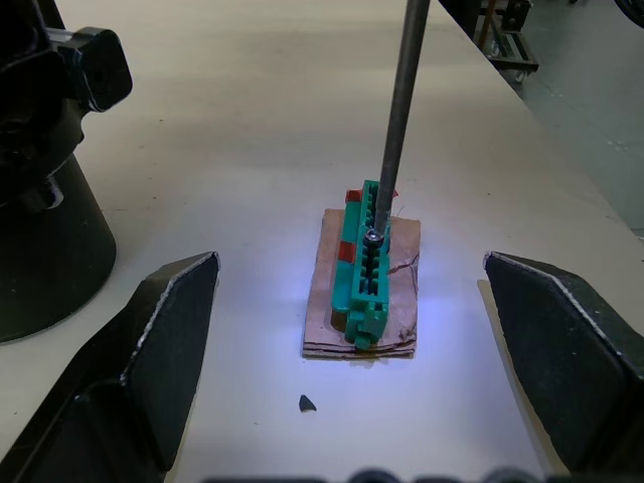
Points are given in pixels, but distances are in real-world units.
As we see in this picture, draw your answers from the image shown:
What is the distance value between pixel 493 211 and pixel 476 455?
0.261 ft

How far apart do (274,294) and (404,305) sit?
0.113 ft

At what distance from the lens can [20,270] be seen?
0.274 feet

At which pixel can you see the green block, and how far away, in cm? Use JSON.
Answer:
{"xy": [366, 264], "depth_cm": 9.8}

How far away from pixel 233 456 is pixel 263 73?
0.602ft

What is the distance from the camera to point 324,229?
122 millimetres

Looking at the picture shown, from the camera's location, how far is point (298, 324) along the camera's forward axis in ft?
0.33

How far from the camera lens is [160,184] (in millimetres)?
141

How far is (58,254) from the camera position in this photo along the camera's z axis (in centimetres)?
9.0

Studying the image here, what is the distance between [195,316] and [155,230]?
48 mm

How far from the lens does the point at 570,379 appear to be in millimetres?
67

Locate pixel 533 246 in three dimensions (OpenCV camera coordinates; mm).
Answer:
(66, 2, 122)

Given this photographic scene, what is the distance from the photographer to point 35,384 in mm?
88

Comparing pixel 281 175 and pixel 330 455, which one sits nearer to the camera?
pixel 330 455

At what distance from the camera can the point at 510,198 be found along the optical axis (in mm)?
138

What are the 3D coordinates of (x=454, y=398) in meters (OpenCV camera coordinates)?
(0.030, 0.036, 0.088)

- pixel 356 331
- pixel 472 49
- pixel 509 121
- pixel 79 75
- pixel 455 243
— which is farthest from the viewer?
pixel 472 49
